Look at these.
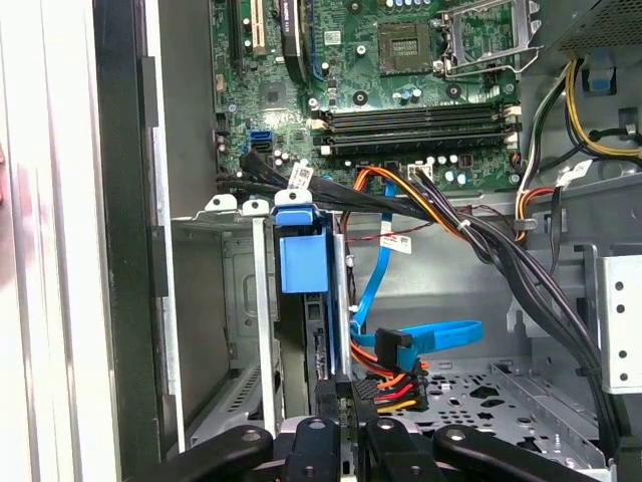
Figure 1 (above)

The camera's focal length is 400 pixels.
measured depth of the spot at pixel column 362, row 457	11.2 cm
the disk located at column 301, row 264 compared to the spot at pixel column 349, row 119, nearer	the disk located at column 301, row 264
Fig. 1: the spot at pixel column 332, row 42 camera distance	32.7 cm
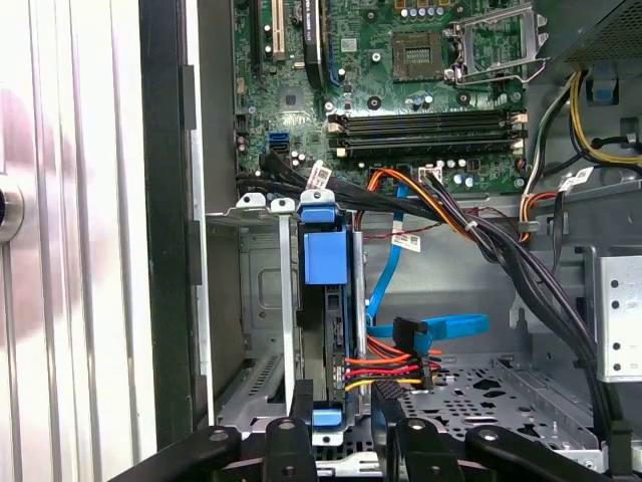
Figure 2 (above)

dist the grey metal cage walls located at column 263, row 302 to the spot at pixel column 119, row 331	14.3 cm
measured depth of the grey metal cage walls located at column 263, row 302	36.2 cm
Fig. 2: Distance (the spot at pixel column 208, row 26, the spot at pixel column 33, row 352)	34.2 cm
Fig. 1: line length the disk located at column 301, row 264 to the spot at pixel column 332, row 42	22.7 cm
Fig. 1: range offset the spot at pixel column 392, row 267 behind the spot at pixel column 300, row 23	8.4 cm
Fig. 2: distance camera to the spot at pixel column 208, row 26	28.1 cm
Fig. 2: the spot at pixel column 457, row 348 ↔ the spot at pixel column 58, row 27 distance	48.3 cm
